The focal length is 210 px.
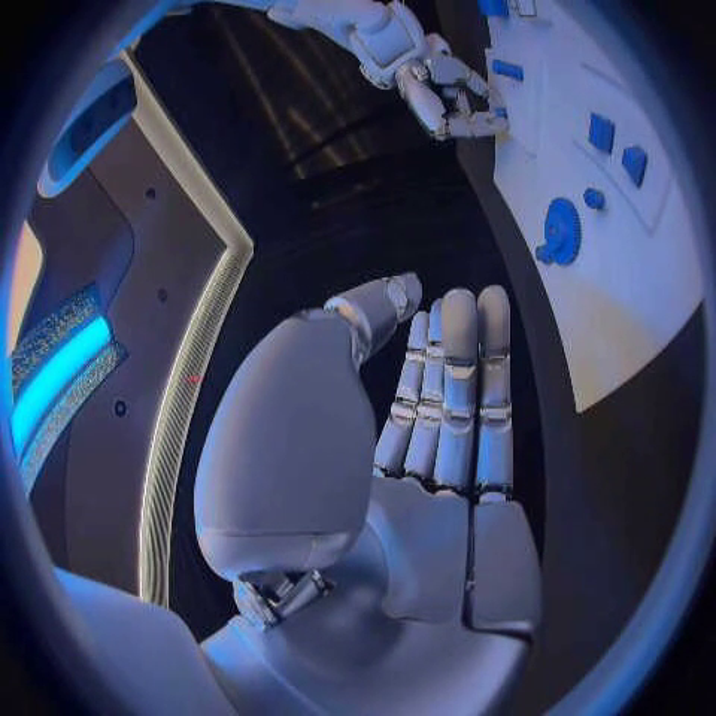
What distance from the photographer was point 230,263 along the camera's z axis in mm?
1283

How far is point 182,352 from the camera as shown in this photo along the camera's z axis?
36.93 inches

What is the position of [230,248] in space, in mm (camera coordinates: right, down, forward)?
(-1028, -693, 1322)

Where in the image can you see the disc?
[561, 230]

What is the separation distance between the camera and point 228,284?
124.2 centimetres

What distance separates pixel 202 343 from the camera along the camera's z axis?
1035 millimetres

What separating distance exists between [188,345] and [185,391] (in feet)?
0.75

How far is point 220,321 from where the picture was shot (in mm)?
1147

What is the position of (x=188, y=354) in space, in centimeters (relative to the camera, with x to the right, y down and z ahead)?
(-103.2, -2.2, 96.4)

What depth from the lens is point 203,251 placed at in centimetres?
111.3

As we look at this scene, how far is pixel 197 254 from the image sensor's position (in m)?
1.07

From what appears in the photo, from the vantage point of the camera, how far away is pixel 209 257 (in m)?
1.16
